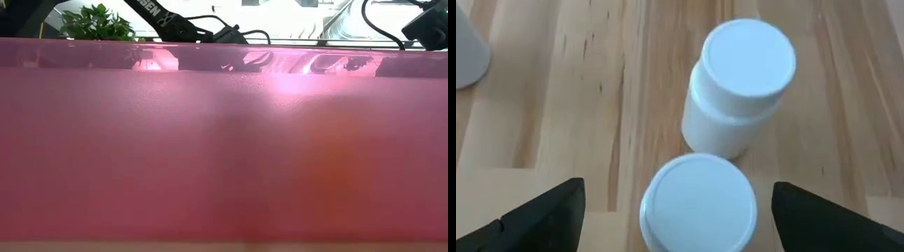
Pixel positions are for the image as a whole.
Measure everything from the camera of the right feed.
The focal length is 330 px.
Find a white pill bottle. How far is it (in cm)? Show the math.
Pixel: (698, 208)
Opposite edges: (648, 187), (751, 238)
Span in the image = sqrt((751 - 648)^2 + (238 - 187)^2) = 115 px
Real span ≈ 3.5 cm
Depth = focal length * real span / span in the image = 330 * 3.5 / 115 = 10.0 cm
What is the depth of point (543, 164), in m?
0.182
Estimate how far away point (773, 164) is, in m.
0.180
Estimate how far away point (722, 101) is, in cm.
12.6
